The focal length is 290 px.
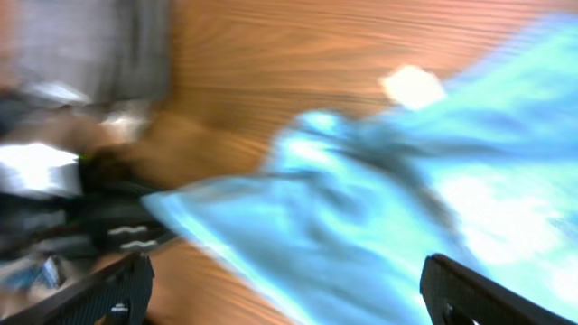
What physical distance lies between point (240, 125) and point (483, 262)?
0.256m

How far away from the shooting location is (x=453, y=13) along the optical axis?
0.210 metres

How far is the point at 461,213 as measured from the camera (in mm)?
229

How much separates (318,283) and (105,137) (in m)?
0.394

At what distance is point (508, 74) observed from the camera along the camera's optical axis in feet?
0.654

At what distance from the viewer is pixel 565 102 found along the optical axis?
7.37 inches

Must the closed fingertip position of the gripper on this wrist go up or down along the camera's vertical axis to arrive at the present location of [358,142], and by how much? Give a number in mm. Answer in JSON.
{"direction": "up", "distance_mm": 52}

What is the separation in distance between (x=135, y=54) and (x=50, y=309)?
328mm

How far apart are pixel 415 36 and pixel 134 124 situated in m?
0.350

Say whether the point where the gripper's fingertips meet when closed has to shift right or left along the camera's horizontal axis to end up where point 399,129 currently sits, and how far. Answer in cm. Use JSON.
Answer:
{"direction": "right", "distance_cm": 9.4}

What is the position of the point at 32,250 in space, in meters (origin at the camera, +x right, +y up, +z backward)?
(-0.169, -0.059, -0.193)

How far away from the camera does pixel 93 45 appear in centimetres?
30.1

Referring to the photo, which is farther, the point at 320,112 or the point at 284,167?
the point at 284,167

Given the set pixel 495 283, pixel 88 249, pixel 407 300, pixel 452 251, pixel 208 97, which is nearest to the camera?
pixel 495 283

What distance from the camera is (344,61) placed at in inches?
10.05

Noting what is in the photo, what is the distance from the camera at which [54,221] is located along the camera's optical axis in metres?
0.198

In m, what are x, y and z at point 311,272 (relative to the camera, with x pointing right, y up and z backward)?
(0.024, -0.107, -0.281)

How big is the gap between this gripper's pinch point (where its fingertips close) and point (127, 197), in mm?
167

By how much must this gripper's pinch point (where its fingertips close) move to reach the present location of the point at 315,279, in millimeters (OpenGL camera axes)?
(28, -79, -186)

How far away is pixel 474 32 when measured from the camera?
206 mm

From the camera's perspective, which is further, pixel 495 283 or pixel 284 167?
pixel 284 167

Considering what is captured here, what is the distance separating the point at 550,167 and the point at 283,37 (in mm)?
236

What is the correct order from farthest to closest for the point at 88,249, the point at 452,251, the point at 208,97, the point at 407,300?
the point at 208,97 → the point at 407,300 → the point at 452,251 → the point at 88,249

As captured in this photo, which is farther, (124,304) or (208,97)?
(208,97)

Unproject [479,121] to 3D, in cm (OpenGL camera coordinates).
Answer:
(14.1, 2.9, -21.3)

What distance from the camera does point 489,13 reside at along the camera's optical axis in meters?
0.200

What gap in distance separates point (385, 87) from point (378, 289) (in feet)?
0.600
